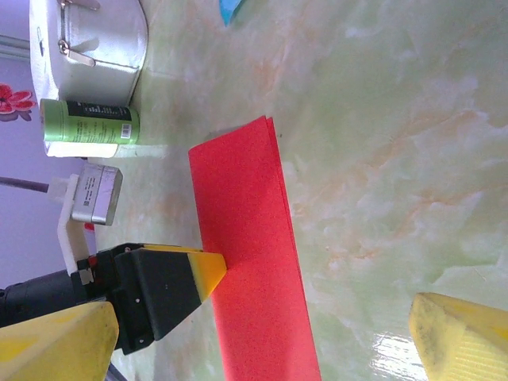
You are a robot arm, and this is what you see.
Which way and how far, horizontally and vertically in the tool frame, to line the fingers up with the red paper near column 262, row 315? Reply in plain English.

The in-plane displacement from the gripper axis to the red paper near column 262, row 315 amounts to 0.3 cm right and 11.2 cm down.

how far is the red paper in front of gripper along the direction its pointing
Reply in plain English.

Counting only the direction the gripper points, the red paper is ahead of the jaw tips by 10.4 cm.

